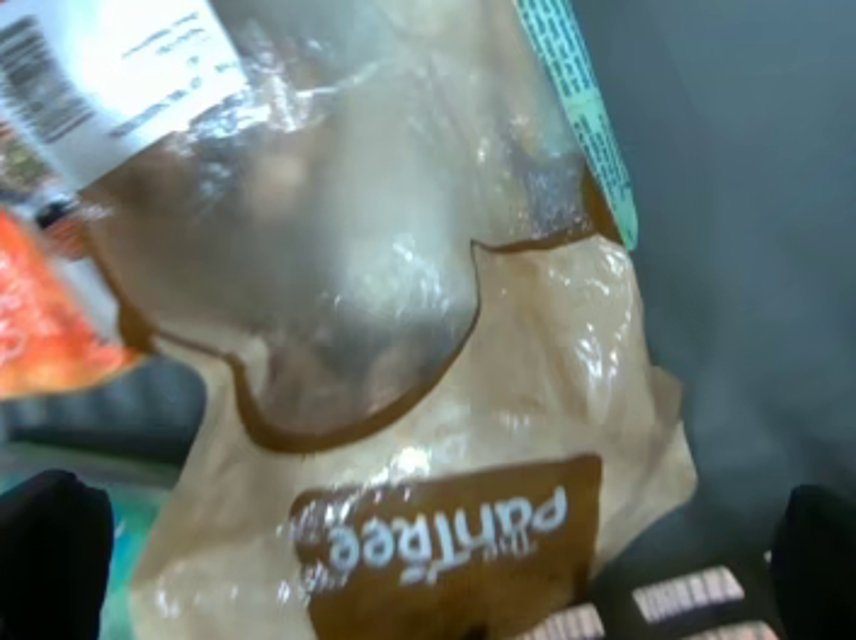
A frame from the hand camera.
(1) Tell me which way the printed barcode should move sideways to be centred in the frame.
(A) right
(B) left
Solution: A
(2) Does the printed barcode exceed the width that fits between gripper fingers opened to 3 centimetres?
(A) No
(B) Yes
Solution: A
